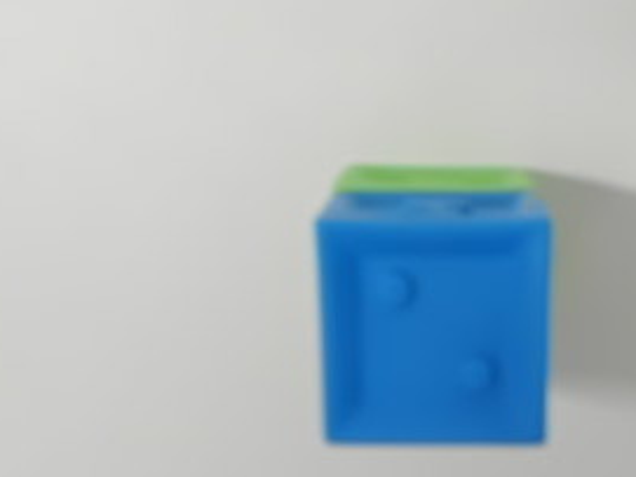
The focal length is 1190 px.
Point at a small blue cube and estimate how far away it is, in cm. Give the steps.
Position in the image: (430, 252)
Endpoints: (322, 305), (547, 305)
Size in the image = 547 − 322 = 225 px
Actual size ≈ 5.1 cm
Depth = focal length × actual size / size in the image = 1190 × 5.1 / 225 = 27.0 cm
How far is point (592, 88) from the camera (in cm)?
35.2
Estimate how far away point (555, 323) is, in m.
0.372
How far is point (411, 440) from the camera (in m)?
0.278
